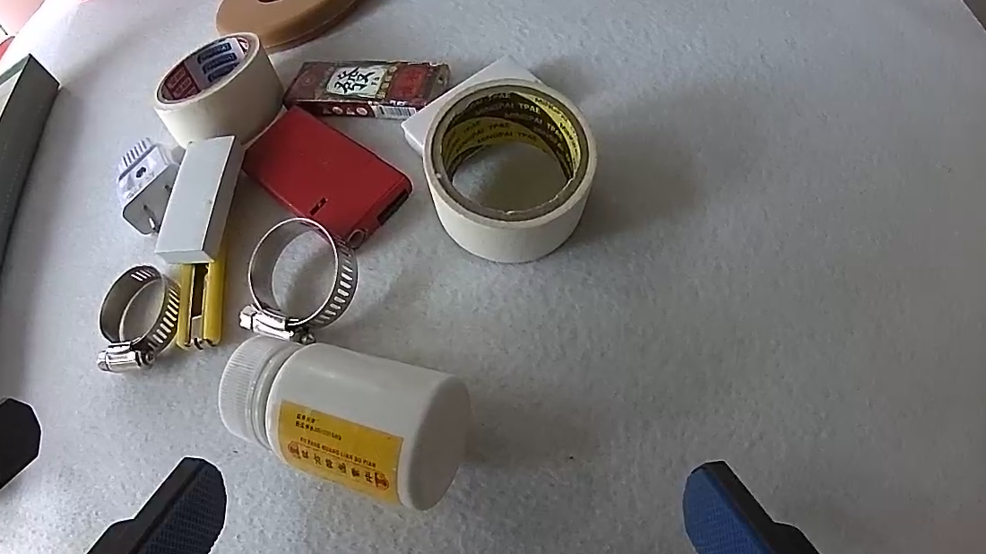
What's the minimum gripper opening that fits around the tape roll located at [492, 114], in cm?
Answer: 4.6 cm
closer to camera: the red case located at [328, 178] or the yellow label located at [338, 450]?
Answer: the yellow label
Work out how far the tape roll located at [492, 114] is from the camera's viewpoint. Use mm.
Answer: 161 mm
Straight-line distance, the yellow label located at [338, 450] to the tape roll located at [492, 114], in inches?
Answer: 4.2 in
